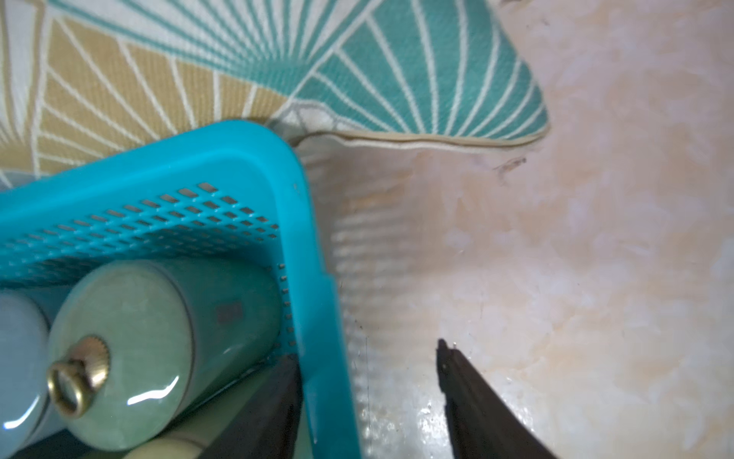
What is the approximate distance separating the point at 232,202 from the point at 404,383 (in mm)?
155

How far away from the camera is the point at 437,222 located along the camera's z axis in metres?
0.187

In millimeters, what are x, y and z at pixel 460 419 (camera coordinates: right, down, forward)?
(30, 58, 83)

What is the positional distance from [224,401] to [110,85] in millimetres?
148

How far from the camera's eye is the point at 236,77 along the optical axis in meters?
0.093

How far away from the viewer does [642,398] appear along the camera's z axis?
0.505 ft

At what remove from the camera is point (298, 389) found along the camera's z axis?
0.085 meters

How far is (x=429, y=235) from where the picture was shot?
0.187m

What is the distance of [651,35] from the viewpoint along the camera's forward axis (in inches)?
6.83

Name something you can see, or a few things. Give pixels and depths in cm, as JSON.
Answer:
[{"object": "green canister", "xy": [131, 358], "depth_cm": 11.2}]

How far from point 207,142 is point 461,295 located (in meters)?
0.168

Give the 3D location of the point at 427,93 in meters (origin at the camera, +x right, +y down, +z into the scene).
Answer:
(0.022, -0.046, 0.096)

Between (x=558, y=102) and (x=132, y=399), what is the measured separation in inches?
11.37

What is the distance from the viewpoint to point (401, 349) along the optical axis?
18.1 centimetres

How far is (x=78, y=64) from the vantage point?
0.091 m

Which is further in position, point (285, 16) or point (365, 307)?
point (365, 307)

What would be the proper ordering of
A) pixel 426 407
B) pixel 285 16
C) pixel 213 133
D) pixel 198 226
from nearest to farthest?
1. pixel 285 16
2. pixel 213 133
3. pixel 198 226
4. pixel 426 407

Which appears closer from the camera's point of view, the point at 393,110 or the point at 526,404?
the point at 393,110
